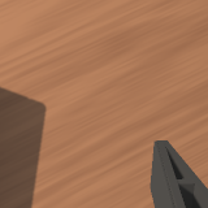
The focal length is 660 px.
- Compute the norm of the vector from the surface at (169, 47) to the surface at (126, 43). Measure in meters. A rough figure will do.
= 0.03
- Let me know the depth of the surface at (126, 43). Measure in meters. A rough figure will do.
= 0.47
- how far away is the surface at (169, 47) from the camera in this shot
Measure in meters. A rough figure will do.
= 0.48
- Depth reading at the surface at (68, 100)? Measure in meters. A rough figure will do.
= 0.45
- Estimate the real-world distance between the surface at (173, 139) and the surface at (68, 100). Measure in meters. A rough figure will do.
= 0.09
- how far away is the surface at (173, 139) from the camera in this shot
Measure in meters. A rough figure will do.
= 0.48
